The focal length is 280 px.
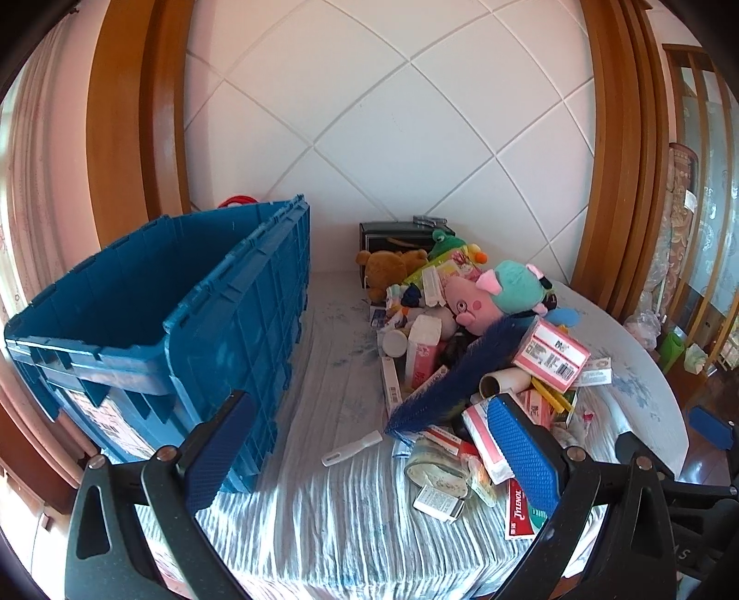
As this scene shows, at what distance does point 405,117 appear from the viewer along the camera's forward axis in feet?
2.148

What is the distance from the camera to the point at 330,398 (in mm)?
501

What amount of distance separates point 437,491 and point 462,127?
866mm

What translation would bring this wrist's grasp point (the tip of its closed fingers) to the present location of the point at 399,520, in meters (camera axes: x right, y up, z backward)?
(0.042, -0.249, -0.174)

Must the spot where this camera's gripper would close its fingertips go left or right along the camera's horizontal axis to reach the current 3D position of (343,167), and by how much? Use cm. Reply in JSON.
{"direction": "left", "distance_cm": 7.1}

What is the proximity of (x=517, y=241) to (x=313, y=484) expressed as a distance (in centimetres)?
93.0

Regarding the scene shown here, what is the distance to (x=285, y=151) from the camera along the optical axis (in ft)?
2.295

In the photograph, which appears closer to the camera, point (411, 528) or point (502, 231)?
point (411, 528)

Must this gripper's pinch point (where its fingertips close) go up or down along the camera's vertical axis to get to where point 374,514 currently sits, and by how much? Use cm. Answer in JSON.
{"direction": "down", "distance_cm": 24.4}

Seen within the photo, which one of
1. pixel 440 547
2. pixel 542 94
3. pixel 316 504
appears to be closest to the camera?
pixel 440 547

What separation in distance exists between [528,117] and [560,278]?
62.8 centimetres

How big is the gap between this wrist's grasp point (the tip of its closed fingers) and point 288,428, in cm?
37.6

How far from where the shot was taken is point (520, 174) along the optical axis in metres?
0.739

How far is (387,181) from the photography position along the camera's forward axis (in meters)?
0.764

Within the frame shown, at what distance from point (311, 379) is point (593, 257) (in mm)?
1056

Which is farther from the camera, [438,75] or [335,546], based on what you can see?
[438,75]

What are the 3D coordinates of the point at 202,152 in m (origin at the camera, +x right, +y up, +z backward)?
(-0.514, 0.488, -0.673)

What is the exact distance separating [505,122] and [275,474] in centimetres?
102.7

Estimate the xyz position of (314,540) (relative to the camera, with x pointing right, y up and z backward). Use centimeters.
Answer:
(-7.0, -29.9, -27.3)

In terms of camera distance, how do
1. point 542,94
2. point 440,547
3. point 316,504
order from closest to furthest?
point 440,547 → point 316,504 → point 542,94

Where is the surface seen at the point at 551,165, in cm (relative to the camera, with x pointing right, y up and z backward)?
(60.6, 47.9, -70.9)

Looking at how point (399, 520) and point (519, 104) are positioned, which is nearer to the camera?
point (399, 520)

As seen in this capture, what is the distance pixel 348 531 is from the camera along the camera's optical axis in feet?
0.950

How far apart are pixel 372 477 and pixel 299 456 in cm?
11.7

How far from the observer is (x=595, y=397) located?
39.9 cm

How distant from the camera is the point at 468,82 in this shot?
0.588m

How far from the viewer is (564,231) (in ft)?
2.734
